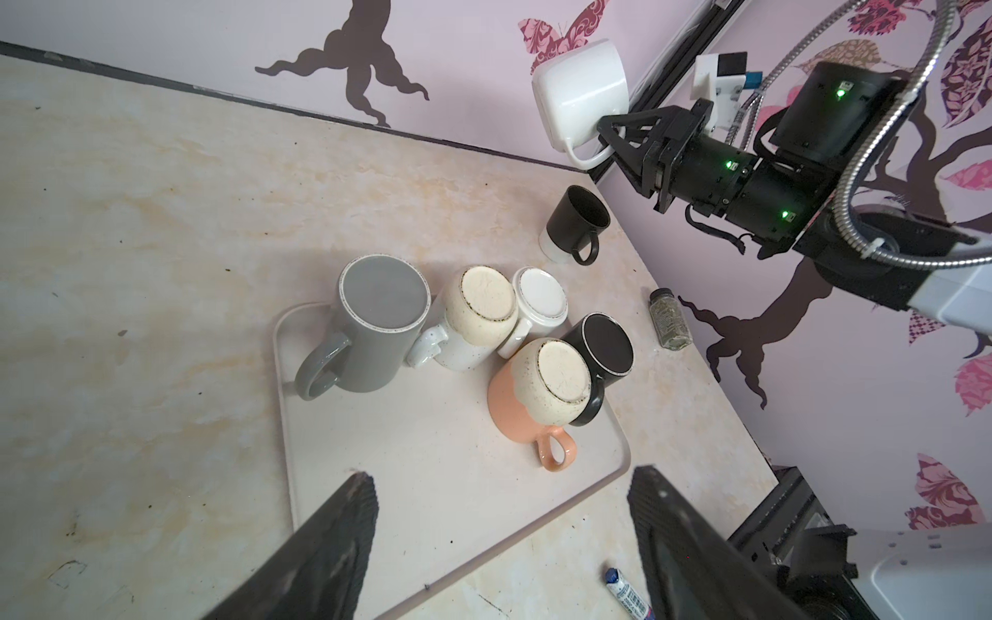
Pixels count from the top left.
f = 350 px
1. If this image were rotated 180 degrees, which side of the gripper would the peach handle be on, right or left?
Left.
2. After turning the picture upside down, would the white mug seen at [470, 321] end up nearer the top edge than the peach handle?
No.
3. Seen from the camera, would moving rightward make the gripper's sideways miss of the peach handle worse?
No.
